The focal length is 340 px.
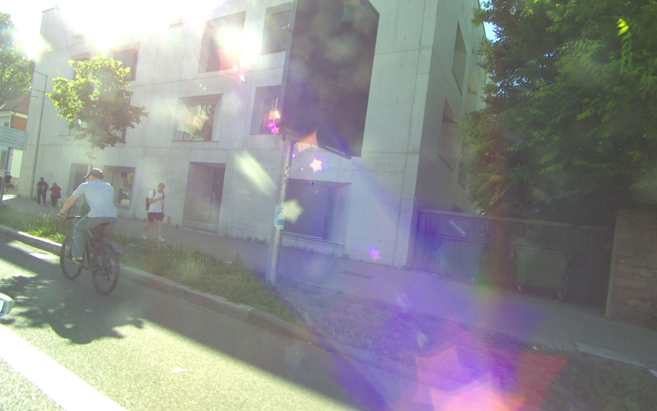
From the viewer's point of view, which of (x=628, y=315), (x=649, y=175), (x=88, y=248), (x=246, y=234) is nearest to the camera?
(x=88, y=248)

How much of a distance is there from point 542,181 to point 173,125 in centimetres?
1606

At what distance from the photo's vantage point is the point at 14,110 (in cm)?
3586

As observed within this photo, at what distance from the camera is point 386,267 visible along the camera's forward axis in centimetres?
1079

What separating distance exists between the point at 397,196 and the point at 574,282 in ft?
17.2

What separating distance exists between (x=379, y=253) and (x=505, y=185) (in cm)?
484

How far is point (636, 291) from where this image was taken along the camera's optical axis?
6.64 meters

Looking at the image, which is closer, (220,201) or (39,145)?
(220,201)

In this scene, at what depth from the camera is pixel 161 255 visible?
775 cm

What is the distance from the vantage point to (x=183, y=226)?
15.9m

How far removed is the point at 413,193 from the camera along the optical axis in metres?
10.6

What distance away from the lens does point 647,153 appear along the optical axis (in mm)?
5463

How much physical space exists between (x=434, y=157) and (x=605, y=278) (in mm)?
5990

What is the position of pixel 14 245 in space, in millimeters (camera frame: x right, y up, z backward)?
(-7449, -692, -7978)

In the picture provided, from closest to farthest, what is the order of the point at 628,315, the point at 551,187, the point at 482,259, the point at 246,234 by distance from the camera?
1. the point at 628,315
2. the point at 551,187
3. the point at 482,259
4. the point at 246,234

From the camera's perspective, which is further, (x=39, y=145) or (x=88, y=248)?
(x=39, y=145)

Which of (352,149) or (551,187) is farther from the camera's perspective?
(551,187)

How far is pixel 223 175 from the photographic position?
17945 mm

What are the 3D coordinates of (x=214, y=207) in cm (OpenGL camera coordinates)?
(-595, 36, -1744)

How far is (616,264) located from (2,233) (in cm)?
1525

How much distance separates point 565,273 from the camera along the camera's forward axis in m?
8.27

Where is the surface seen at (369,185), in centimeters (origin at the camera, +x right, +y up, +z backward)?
(132, 94, -1138)

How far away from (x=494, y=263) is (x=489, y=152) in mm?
3922
